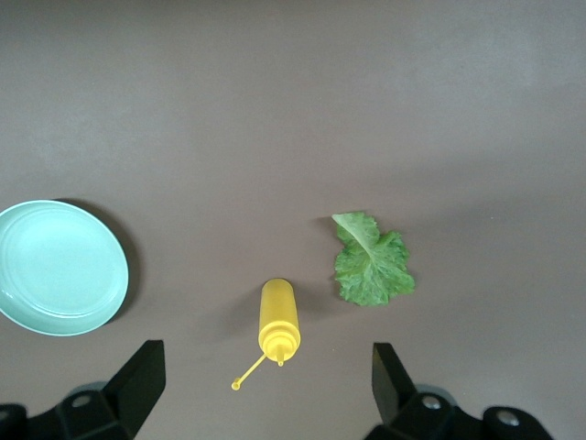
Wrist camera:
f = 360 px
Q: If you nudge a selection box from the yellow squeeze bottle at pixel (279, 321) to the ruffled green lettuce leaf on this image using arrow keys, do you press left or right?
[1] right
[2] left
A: 1
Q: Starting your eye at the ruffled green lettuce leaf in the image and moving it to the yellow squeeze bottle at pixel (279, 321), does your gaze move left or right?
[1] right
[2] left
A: 2
